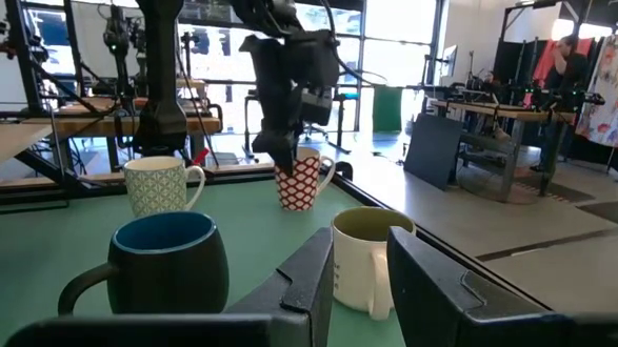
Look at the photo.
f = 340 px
**Question:** The gripper needs to line up with the blue-flowered mug at (155, 174); what side-to-side move does that take?
**Answer:** Left: 25.1 cm

**Question:** The gripper needs to line up with the blue mug at (164, 271); what side-to-side move does that take?
**Answer:** Left: 13.7 cm

**Question:** How far must you still advance to be level with the blue mug at (164, 271)?
**Answer:** 11.9 cm

